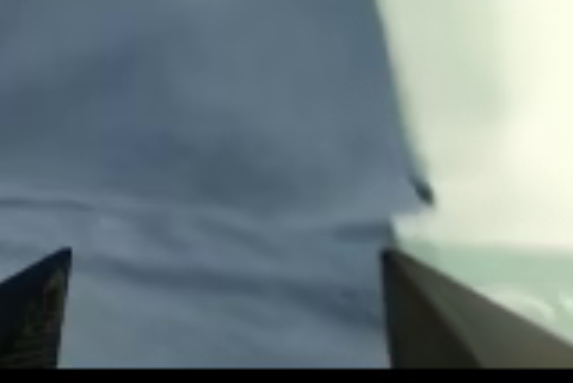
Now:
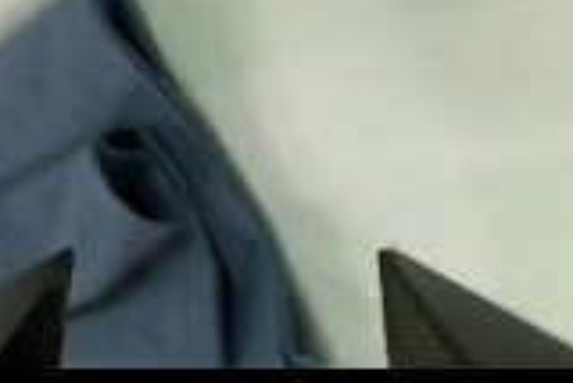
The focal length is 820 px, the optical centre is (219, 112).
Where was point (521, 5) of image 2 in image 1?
out of view
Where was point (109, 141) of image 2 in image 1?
moved
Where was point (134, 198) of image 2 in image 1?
moved
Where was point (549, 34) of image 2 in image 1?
out of view
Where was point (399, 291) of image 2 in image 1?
on the gripper
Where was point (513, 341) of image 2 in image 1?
on the gripper
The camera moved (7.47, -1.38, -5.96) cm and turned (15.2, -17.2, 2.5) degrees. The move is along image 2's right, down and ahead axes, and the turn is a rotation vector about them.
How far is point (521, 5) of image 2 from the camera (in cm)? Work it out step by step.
In image 1: out of view, so can't triangulate
Depth by eye: about 17.5 cm
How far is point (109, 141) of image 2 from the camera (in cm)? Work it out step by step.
In image 1: it moved, so can't triangulate
Depth by eye: about 27.5 cm
